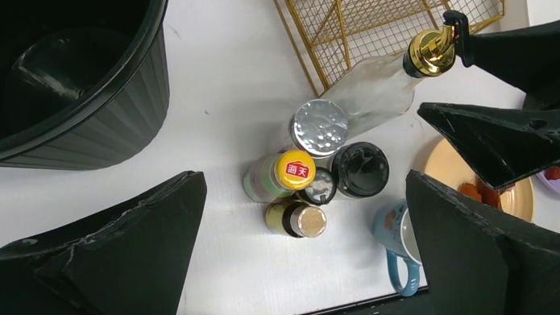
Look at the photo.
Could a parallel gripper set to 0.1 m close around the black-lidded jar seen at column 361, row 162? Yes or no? yes
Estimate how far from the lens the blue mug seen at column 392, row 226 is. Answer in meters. ~0.413 m
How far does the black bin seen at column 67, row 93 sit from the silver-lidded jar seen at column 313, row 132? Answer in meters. ~0.313 m
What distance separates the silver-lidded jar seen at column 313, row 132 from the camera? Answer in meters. ~0.337 m
